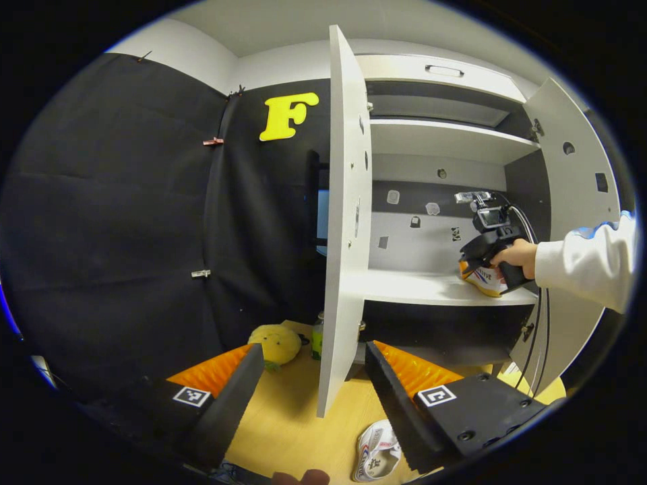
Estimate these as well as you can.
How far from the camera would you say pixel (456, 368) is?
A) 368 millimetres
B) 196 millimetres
A
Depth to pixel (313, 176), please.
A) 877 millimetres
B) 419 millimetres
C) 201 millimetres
A
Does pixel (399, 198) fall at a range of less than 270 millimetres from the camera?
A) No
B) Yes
A
